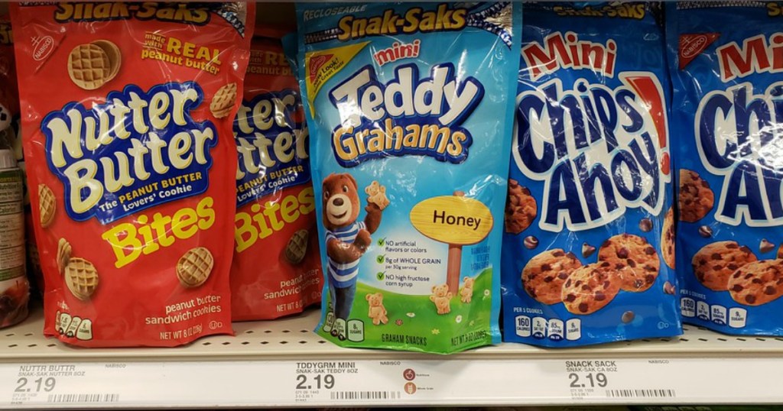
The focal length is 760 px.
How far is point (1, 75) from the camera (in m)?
0.511
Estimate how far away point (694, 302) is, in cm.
49.4
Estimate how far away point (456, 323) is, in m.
0.444
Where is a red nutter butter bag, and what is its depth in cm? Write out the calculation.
Position in the image: (273, 193)
Opposite edges: (266, 27), (275, 315)
Apparent span = √((275 − 266)² + (315 − 27)²) = 288 px
True span ≈ 19.8 cm
Distance from the camera = focal length × true span / apparent span = 760 × 19.8 / 288 = 52.2 cm
